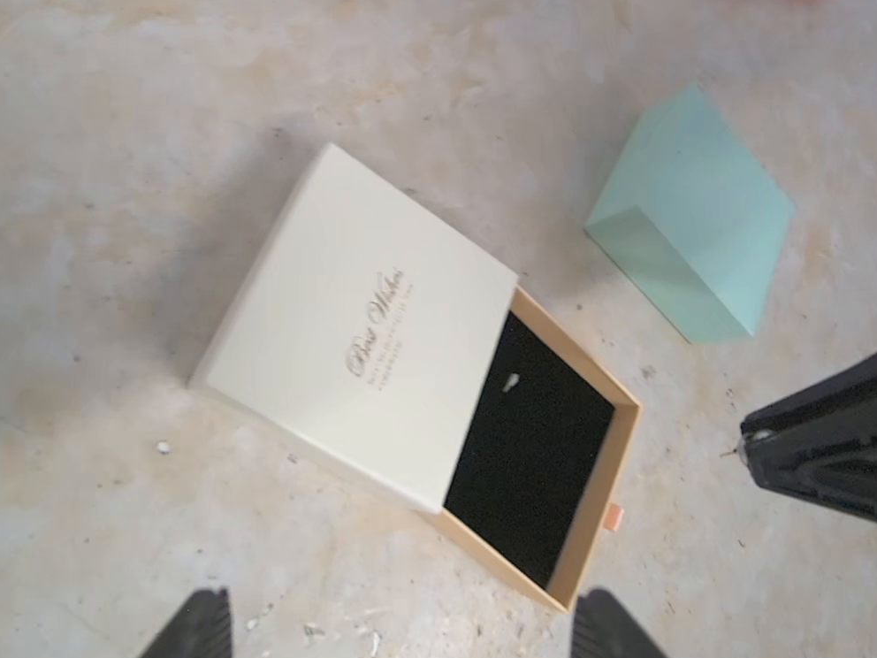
Query: How much further along its pointing direction must the tool tip go to reach the level of the mint-green box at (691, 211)? No need to be exact. Use a full sentence.
Result: The mint-green box lies ahead of the gripper tips, along the gripper axis, by 21 centimetres.
Query: Which way must you shift to be aligned with the mint-green box: left or right? Use a full sentence.
Result: The lateral correction needed for the mint-green box is to the right.
